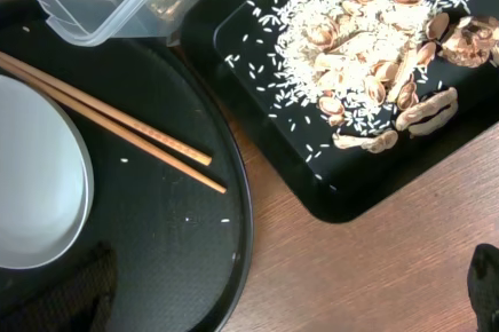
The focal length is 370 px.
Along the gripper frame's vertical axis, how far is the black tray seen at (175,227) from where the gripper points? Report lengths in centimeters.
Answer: 15.1 down
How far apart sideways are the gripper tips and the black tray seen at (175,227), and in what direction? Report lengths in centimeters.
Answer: 10.5 to the left
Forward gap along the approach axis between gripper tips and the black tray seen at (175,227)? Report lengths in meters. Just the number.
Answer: 0.194
